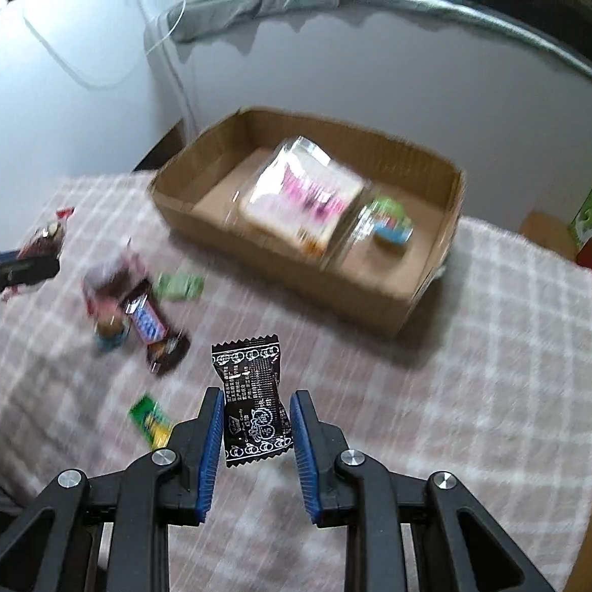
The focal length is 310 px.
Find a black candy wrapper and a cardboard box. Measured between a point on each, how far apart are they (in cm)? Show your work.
Black candy wrapper: at (254, 404), depth ≈ 11.7 cm
Cardboard box: at (302, 283), depth ≈ 22.7 cm
Offset in the image plane ≈ 6.9 cm
Depth offset = 22.7 − 11.7 = 11.0 cm
Total distance = √(offset in the image plane² + depth offset²) = √(6.9² + 11.0²) = 13.0 cm
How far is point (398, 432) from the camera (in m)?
0.189
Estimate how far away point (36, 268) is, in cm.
16.6
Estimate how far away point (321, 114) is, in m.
0.590
